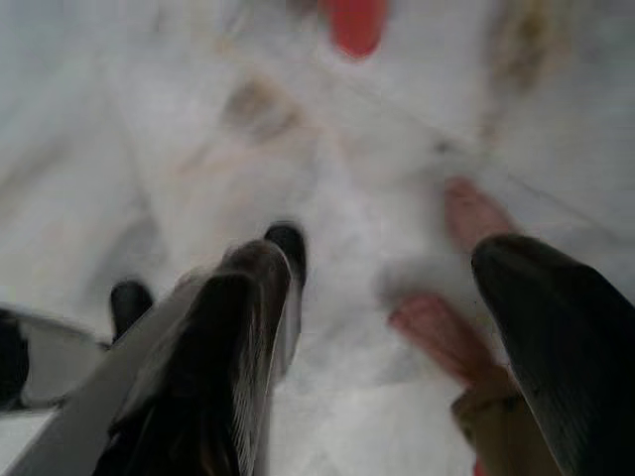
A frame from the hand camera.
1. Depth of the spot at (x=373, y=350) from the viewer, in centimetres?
64.1 cm
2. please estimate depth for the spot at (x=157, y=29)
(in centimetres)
60.9 cm
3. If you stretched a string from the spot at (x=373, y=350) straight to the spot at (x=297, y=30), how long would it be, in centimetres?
50.5 cm
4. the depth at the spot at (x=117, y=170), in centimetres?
63.3 cm
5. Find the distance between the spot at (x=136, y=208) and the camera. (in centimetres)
63.8 cm
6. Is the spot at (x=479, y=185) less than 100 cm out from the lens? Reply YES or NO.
YES
